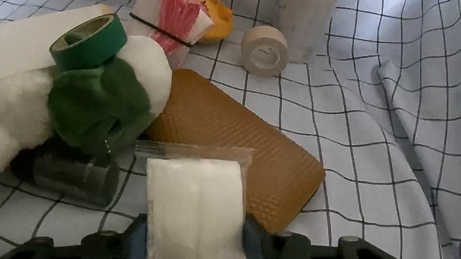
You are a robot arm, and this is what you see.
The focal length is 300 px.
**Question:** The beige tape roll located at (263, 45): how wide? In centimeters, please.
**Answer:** The beige tape roll located at (263, 45): about 4.4 cm.

